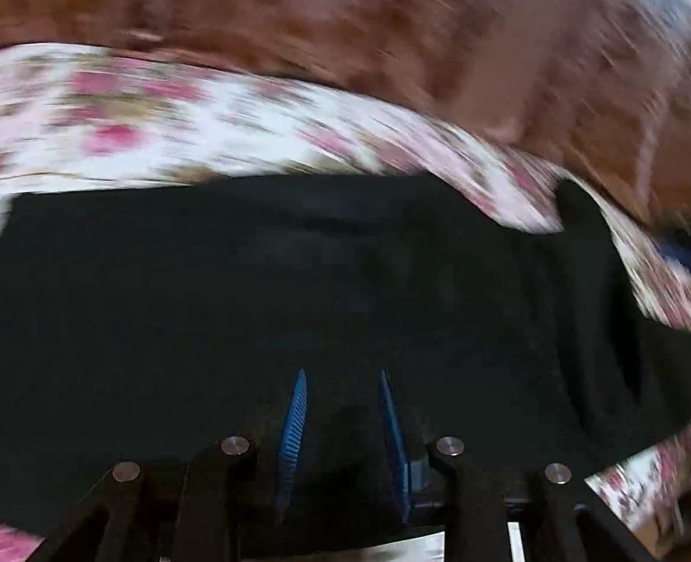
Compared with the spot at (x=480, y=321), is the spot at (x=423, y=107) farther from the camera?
yes
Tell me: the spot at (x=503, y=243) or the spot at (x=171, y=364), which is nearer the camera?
Should be the spot at (x=171, y=364).
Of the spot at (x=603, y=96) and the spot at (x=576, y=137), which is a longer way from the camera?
The spot at (x=576, y=137).
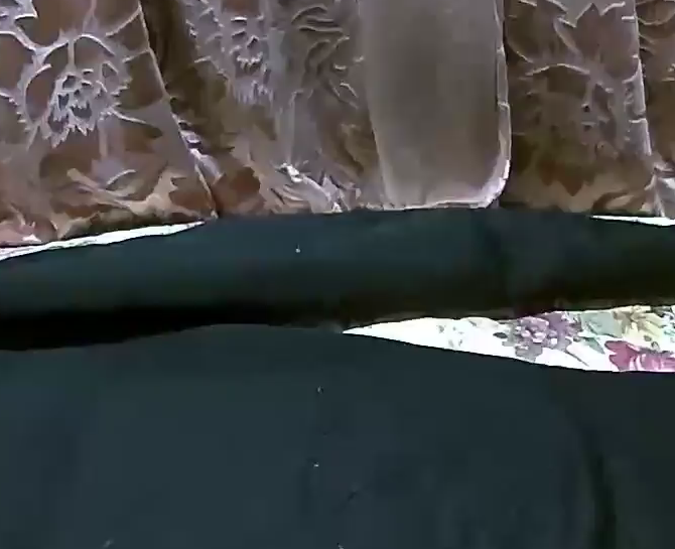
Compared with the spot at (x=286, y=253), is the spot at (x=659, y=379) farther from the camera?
no
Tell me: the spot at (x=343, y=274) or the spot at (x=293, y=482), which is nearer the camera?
Should be the spot at (x=293, y=482).
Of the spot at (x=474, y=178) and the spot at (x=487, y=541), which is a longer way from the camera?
The spot at (x=474, y=178).
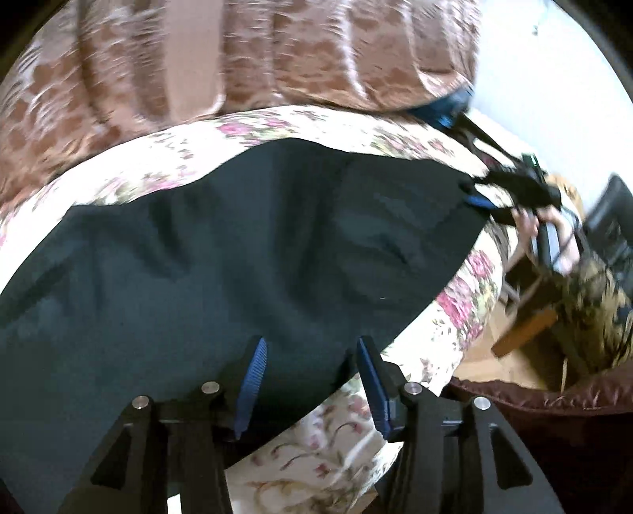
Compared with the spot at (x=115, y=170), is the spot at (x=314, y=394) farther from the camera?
no
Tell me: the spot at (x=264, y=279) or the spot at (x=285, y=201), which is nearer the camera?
Should be the spot at (x=264, y=279).
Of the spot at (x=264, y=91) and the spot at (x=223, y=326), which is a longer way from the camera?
The spot at (x=264, y=91).
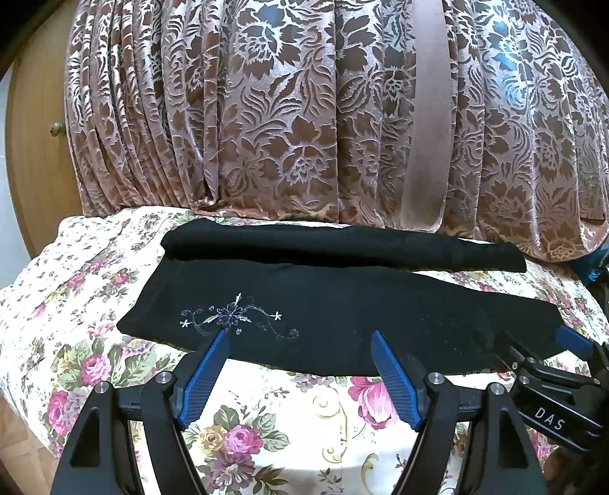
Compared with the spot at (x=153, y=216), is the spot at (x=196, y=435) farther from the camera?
no
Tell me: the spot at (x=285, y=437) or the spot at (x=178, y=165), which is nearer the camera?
Should be the spot at (x=285, y=437).
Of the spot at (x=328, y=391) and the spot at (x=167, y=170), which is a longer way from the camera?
The spot at (x=167, y=170).
